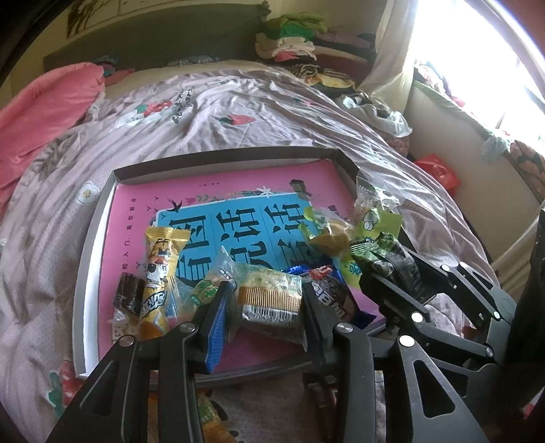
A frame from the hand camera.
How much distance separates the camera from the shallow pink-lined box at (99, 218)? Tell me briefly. The camera is separated from the shallow pink-lined box at (99, 218) by 16.2 centimetres.
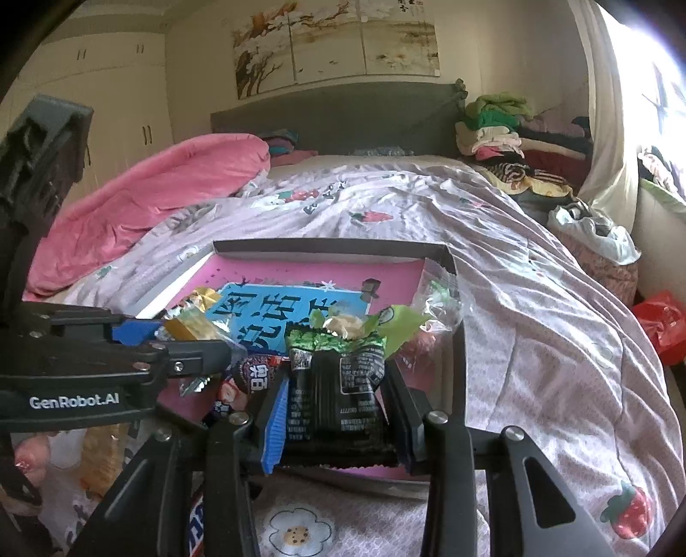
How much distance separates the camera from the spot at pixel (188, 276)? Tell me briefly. The camera is separated from the spot at pixel (188, 276) by 29.3 centimetres.
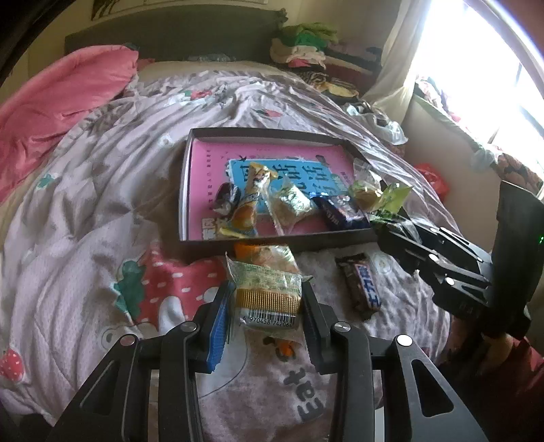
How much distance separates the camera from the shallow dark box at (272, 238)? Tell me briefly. The camera is separated from the shallow dark box at (272, 238) by 19.0 centimetres.
